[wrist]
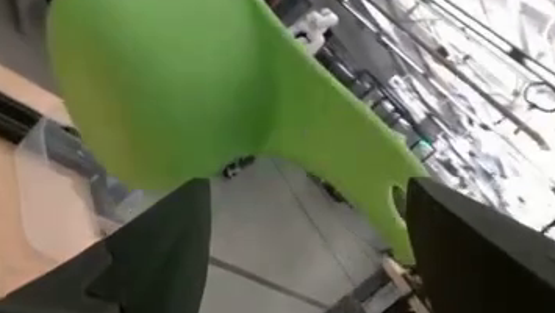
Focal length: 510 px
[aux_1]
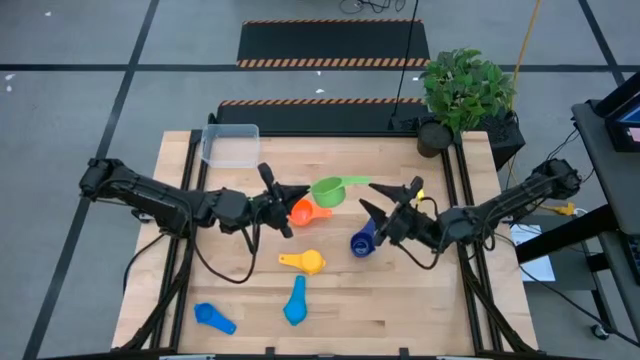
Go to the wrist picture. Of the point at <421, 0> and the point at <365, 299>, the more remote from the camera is the point at <421, 0>.
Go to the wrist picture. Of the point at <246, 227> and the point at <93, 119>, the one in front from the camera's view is the point at <93, 119>.
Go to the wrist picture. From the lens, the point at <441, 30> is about 4.99 m away.
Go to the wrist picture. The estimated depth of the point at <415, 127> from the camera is 5.24 m.
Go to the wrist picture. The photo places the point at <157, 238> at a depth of 0.08 m.
